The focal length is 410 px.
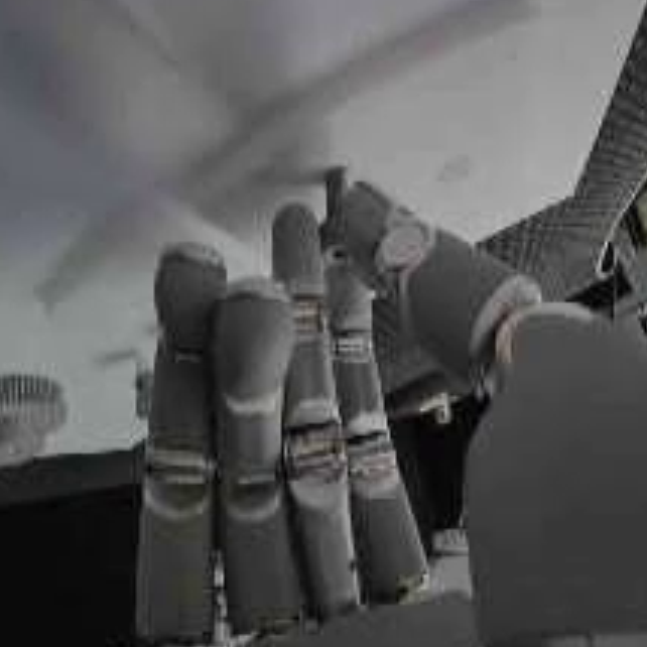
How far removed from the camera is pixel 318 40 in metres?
0.094

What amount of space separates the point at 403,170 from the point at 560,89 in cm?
6.9

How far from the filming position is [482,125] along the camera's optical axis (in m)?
0.137

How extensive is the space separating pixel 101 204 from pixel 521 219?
9.25 inches

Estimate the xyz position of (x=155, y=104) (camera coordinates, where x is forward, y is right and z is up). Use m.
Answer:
(0.095, -0.043, 0.043)

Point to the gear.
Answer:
[1,424]

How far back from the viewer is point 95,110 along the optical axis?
0.291ft

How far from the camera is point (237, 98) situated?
0.102m

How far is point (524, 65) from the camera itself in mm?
114

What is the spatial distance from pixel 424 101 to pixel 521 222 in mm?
164

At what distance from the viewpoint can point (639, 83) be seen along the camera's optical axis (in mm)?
140

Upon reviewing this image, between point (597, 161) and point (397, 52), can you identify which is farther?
point (597, 161)

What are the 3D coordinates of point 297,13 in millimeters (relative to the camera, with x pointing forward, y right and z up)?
(86, -9, 57)

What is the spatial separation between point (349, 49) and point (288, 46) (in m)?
0.016

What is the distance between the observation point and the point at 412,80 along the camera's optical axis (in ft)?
0.356

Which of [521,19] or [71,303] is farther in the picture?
[71,303]

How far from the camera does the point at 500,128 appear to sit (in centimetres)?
14.3
